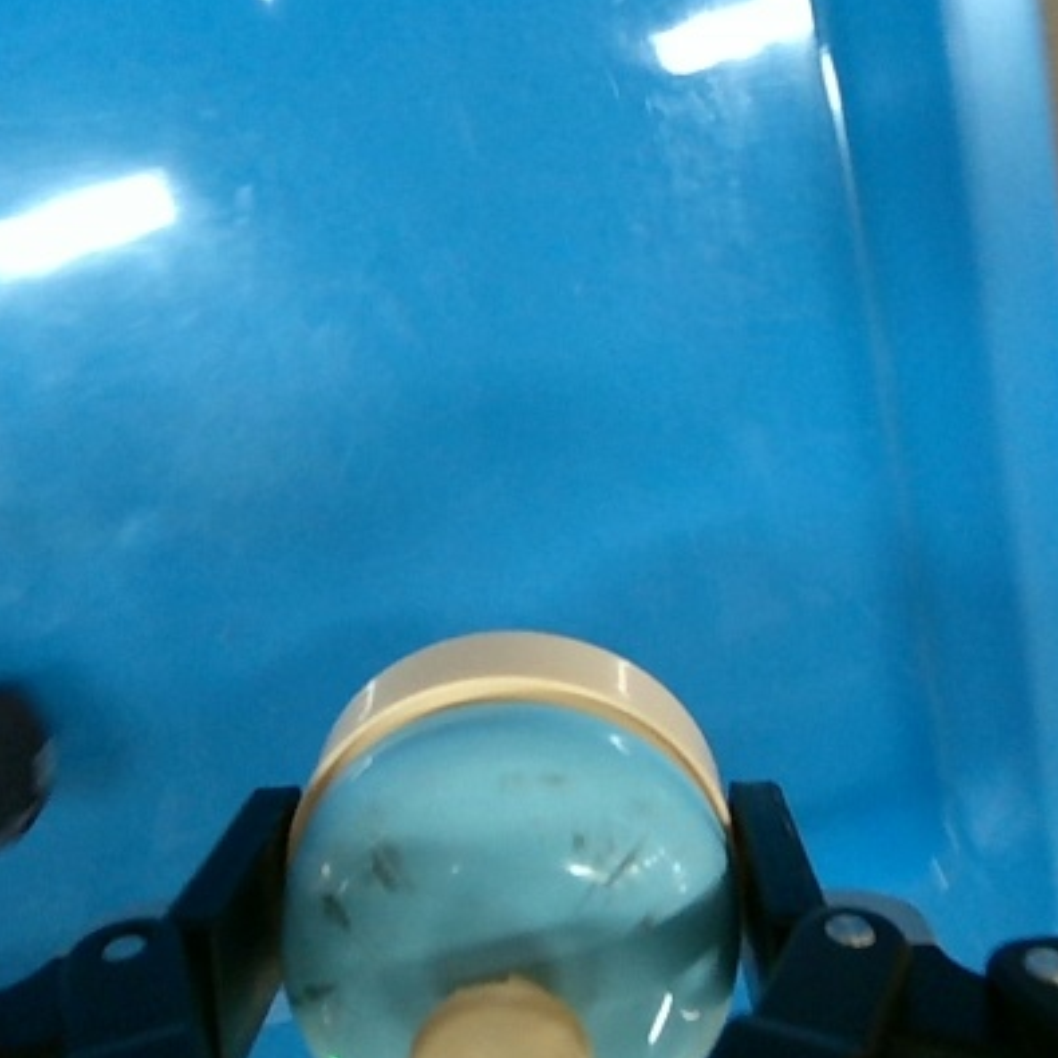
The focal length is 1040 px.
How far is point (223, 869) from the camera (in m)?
0.129
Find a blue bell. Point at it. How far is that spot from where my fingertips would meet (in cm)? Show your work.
Where the fingertips would meet: at (514, 826), depth ≈ 16.4 cm
Blue bell: at (512, 877), depth ≈ 11.6 cm
Ahead = object depth - fingertip depth = 11.6 - 16.4 = -4.8 cm
Right of the fingertips ≈ 0.3 cm
Down from the fingertips ≈ -1.2 cm
Total distance = sqrt(ahead^2 + right^2 + down^2) = sqrt((-4.8)^2 + 0.3^2 + (-1.2)^2) = 5.0 cm
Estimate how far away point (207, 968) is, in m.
0.116
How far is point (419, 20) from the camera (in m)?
0.176
